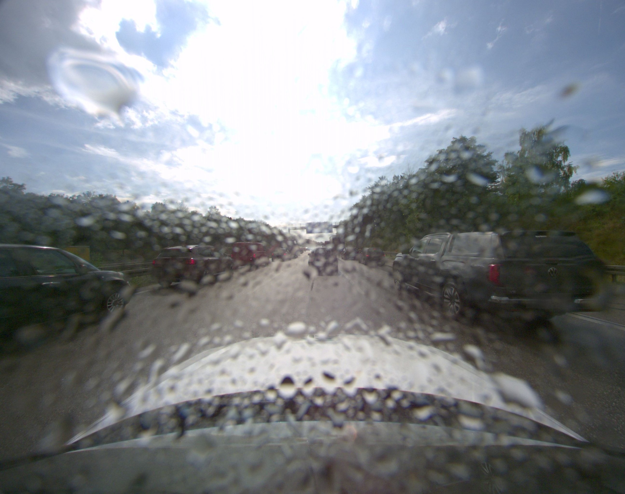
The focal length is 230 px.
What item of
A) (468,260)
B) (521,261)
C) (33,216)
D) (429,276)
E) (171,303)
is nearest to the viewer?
(521,261)

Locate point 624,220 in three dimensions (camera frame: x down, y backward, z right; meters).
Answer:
(-1.42, -13.35, 17.57)

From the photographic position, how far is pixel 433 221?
103 ft

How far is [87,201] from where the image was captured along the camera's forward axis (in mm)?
59234

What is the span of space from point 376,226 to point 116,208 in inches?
2869

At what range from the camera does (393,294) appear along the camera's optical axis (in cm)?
733

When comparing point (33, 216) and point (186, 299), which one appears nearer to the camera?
point (186, 299)

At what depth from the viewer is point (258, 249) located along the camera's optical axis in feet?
58.1

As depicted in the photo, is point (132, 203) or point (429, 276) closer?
point (429, 276)

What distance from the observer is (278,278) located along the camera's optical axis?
37.1 feet

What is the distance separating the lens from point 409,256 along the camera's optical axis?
7.02 meters

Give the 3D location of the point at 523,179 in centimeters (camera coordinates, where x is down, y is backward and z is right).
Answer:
(-753, -2690, 2379)

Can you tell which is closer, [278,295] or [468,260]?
[468,260]

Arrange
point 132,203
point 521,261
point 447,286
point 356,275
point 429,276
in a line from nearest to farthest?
point 521,261 < point 447,286 < point 429,276 < point 356,275 < point 132,203

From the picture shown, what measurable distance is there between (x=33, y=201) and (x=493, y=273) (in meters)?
75.0

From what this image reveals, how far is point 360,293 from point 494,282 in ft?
13.6

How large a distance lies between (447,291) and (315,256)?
8869 mm

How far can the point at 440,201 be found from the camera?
1029 inches

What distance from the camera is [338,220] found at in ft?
231

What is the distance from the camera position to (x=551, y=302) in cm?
373

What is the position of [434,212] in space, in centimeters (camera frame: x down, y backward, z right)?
(-374, -2641, 1333)

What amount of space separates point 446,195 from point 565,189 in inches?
1027

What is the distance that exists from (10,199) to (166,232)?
32110mm
